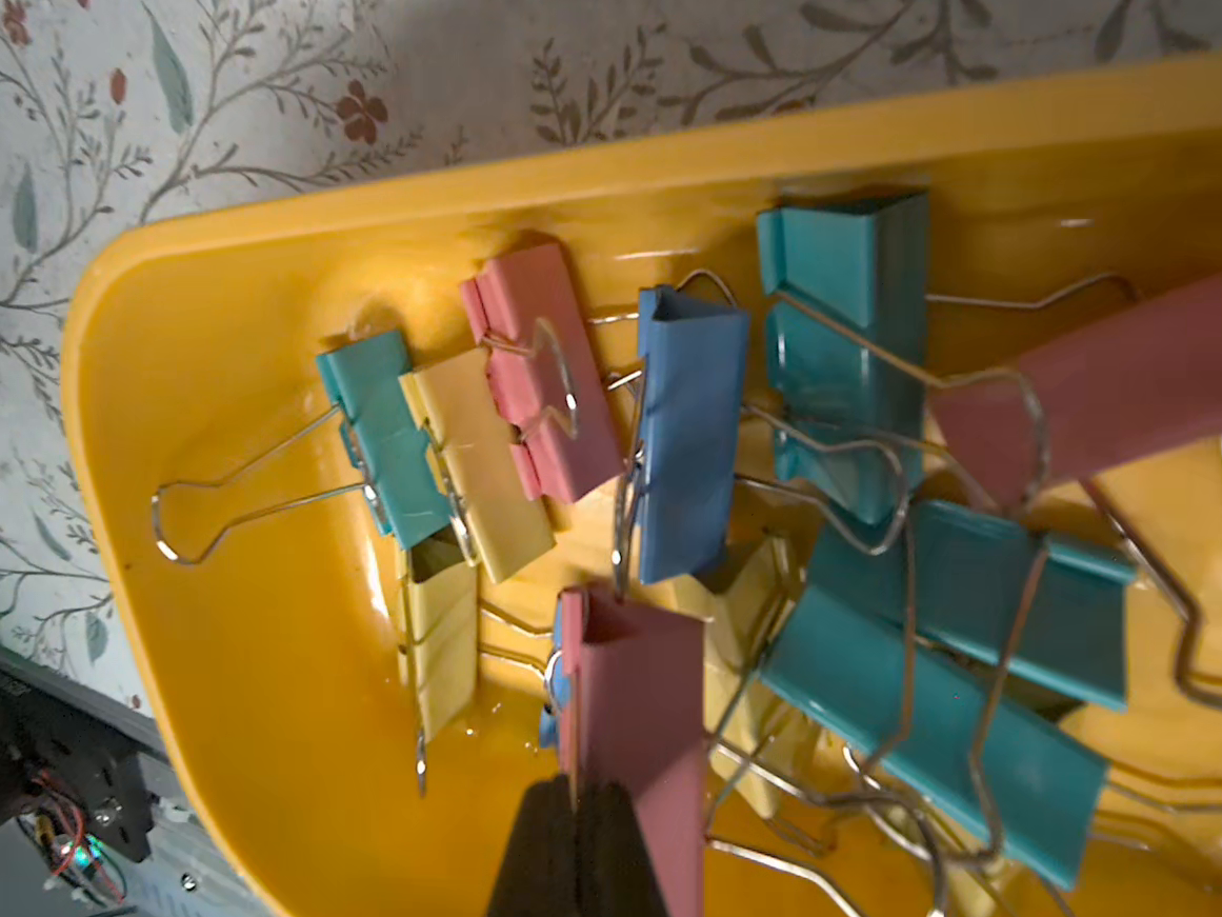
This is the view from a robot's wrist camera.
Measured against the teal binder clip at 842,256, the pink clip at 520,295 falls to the left in the image.
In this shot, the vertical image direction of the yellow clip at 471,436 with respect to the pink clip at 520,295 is down.
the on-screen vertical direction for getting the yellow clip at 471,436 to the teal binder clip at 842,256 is up
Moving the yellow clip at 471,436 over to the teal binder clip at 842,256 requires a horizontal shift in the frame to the right.
